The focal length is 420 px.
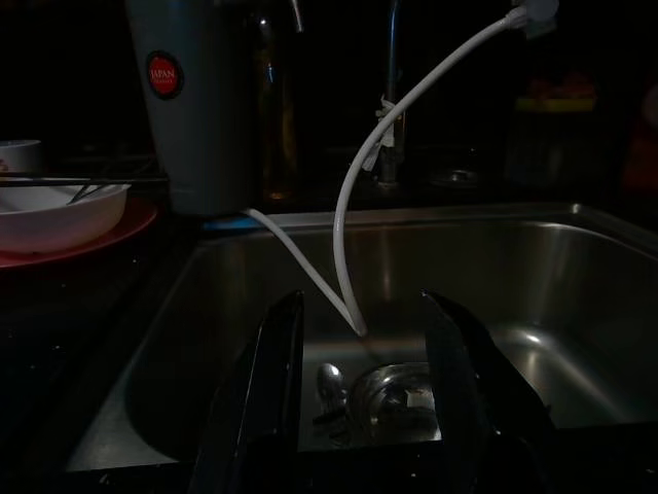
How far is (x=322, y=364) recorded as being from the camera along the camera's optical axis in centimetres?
57.2

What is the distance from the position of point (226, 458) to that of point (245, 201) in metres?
0.490

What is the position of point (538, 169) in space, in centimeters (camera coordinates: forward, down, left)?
(59.6, -10.3, -30.5)

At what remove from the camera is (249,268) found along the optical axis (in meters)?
0.536

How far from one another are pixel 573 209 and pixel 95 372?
59.5 centimetres

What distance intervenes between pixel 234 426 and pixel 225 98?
45.8 cm

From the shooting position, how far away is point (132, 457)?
0.225 metres

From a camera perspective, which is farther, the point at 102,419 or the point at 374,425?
the point at 374,425

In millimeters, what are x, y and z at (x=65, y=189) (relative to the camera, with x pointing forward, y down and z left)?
(458, -56, 288)

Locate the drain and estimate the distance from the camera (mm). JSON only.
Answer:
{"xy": [396, 397], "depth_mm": 481}

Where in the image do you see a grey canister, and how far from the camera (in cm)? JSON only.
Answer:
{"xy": [191, 102], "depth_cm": 45.8}

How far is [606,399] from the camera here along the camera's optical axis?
1.574 ft

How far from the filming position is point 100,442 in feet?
0.759

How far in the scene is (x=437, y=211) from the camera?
1.898ft

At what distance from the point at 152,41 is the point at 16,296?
28.1 centimetres

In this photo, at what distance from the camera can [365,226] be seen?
21.96 inches

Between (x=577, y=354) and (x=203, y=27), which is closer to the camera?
(x=203, y=27)

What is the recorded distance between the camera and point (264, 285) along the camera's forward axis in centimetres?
54.6

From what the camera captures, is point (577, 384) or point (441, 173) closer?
point (577, 384)

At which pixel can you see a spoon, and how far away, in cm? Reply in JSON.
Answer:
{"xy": [329, 382], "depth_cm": 54.8}
